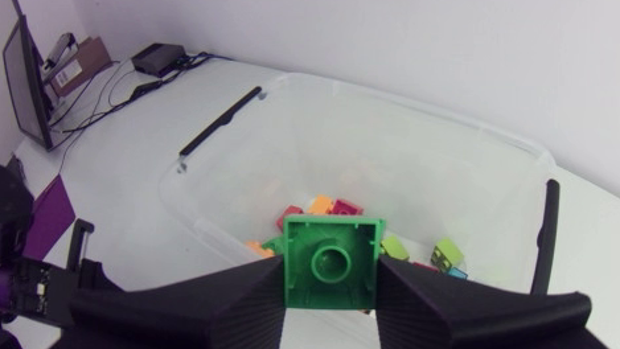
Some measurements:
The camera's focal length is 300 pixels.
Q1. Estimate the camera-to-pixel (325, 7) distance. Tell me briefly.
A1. Around 49.9 centimeters.

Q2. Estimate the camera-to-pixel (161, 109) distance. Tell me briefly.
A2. Around 67.8 centimeters.

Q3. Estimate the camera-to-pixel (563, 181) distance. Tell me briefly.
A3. Around 35.4 centimeters.

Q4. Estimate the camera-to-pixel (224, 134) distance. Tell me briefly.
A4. Around 26.7 centimeters.

